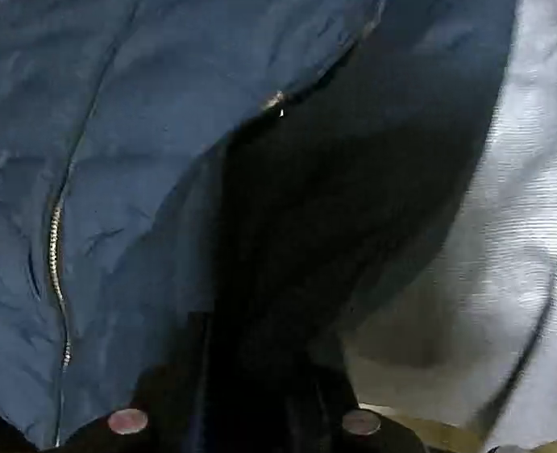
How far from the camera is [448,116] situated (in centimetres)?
15.6

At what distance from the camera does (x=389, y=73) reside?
0.166 metres

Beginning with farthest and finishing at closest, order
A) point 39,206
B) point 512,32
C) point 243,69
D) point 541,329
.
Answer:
point 39,206, point 243,69, point 512,32, point 541,329

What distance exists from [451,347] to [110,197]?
156 millimetres

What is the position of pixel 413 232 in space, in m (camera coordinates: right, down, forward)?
(0.042, 0.002, 0.150)

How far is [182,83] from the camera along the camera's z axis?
0.683ft

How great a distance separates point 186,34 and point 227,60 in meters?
0.037

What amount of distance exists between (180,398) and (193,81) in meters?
0.152

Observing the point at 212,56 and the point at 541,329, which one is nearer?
the point at 541,329

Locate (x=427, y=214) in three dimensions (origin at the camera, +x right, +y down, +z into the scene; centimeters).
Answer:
(4.7, -0.3, 15.0)

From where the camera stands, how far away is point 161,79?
0.217 meters

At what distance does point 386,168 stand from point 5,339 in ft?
0.740

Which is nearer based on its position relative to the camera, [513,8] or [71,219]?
[513,8]

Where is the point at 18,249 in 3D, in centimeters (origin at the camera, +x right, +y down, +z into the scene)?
(-14.1, 1.4, 24.2)

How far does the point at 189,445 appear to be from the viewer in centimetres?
7.6

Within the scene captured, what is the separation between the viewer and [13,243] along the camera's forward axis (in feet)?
0.801

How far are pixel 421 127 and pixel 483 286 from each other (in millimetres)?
55

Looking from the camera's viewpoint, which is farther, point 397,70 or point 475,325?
point 397,70

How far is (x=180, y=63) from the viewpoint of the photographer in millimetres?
214

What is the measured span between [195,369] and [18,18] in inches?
13.15

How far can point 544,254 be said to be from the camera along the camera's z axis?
0.136 m

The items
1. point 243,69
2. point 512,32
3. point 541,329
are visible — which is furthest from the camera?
point 243,69

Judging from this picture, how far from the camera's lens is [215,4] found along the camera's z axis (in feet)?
0.721
